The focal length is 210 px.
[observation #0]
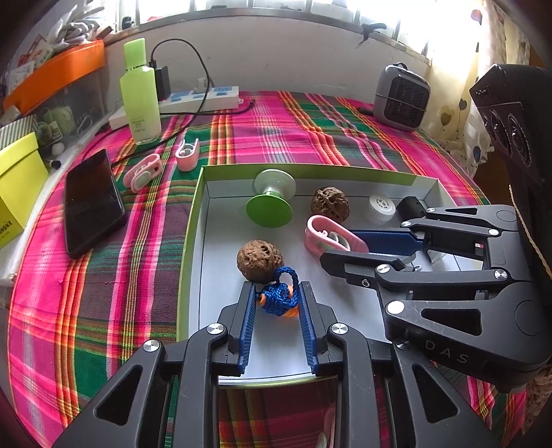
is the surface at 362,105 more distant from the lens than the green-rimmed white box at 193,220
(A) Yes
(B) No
(A)
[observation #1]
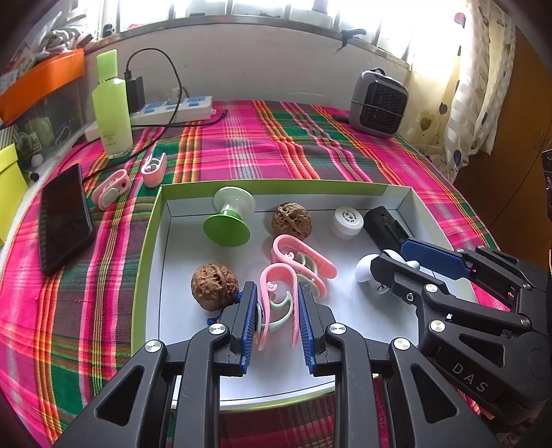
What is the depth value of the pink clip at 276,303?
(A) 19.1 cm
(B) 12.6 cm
(B)
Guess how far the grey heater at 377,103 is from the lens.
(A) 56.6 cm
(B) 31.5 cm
(B)
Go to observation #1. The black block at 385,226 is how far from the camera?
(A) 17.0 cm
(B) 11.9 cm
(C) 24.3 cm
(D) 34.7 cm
(A)
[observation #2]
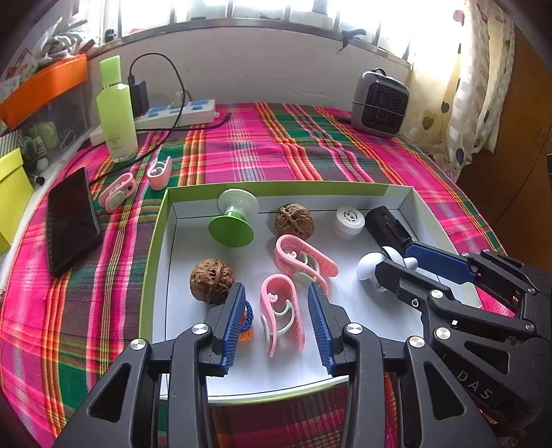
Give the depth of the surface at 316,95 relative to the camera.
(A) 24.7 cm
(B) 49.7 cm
(B)
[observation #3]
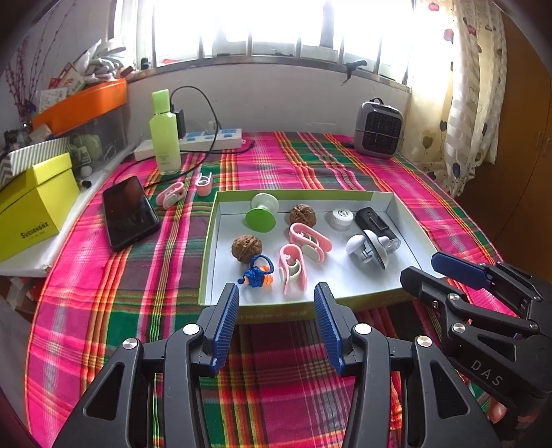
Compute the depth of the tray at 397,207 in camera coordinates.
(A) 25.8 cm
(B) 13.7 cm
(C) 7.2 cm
(A)
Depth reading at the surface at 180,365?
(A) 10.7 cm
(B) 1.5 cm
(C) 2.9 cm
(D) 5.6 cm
(D)
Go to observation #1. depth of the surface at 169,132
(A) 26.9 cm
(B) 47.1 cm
(A)
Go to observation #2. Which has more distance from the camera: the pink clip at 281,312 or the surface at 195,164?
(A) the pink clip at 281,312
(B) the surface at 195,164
(B)
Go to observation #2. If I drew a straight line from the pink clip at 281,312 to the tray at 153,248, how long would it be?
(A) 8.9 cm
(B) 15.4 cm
(A)
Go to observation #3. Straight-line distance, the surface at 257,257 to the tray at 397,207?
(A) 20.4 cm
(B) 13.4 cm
(A)
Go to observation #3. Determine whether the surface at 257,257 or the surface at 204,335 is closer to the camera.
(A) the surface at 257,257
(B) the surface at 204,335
(B)
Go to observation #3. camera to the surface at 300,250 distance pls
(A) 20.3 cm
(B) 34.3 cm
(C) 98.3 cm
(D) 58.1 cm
(A)
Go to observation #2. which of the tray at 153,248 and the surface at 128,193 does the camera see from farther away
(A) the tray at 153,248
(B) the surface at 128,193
(B)
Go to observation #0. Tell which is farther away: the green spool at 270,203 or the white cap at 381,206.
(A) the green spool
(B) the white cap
(B)
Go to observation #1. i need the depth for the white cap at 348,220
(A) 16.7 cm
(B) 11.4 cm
(A)
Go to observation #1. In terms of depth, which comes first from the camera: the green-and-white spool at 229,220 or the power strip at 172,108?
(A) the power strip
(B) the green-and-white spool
(B)
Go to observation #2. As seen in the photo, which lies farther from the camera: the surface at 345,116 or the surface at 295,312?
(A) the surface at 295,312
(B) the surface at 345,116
(B)
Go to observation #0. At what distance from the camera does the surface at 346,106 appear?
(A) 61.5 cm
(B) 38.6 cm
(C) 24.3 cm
(B)
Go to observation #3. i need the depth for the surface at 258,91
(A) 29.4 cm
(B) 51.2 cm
(B)
